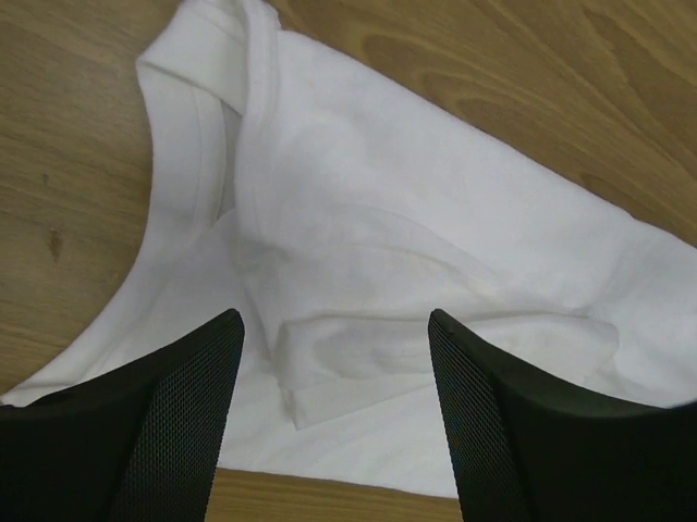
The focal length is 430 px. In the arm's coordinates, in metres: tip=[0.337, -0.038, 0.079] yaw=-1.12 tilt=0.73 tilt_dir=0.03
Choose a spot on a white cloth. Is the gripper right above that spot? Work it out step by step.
White cloth: at (325, 206)
Spot straight below the gripper: (301, 285)
Gap right in the image ~ 0.013 m
Gap up in the image ~ 0.036 m
Image right, in the arm's axes = (cos(yaw), sin(yaw)) = (cos(-1.12), sin(-1.12)) = (0.436, -0.900)
Image up, in the arm's axes = (-sin(yaw), cos(yaw)) = (0.900, 0.436)
Move = gap right * image right + gap up * image up = 0.013 * (0.436, -0.900) + 0.036 * (0.900, 0.436) = (0.038, 0.004) m
Target = tip + move = (0.337, -0.038) + (0.038, 0.004) = (0.375, -0.034) m
Length of the move = sqrt(0.038**2 + 0.004**2) = 0.038 m
Lined up (within 0.02 m)? 0.038 >= 0.02, so no
